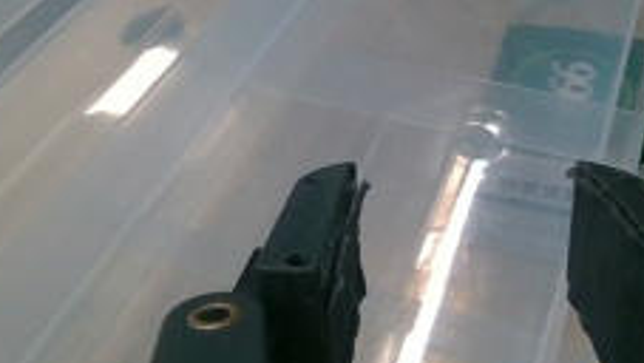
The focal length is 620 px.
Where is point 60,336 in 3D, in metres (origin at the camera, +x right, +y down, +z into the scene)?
(-0.132, 0.079, 0.334)

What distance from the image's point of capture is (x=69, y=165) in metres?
0.413

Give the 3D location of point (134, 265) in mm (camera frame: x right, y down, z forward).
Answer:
(-101, 46, 353)

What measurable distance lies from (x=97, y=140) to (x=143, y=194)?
0.214ft

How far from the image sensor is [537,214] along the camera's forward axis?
31.6cm

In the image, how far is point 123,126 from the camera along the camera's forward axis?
427 mm

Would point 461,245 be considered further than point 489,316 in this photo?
Yes

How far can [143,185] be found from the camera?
39.0cm

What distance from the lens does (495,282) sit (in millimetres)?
298

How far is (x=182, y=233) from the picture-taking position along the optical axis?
1.178 feet

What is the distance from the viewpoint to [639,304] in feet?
0.242

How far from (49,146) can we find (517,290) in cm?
31.4

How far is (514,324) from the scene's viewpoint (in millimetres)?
282

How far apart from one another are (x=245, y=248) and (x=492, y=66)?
0.194m

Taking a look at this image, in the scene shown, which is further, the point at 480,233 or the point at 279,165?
the point at 279,165

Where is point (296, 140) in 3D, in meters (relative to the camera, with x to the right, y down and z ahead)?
(-0.014, -0.026, 0.387)

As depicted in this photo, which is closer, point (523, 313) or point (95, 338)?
point (523, 313)

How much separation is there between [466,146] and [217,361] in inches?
12.12

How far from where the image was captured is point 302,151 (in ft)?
1.247

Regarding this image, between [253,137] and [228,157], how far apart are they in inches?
0.81

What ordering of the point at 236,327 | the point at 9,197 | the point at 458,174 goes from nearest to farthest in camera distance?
the point at 236,327
the point at 458,174
the point at 9,197

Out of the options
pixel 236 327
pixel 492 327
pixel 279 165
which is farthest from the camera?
pixel 279 165

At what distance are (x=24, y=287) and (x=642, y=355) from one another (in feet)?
1.153
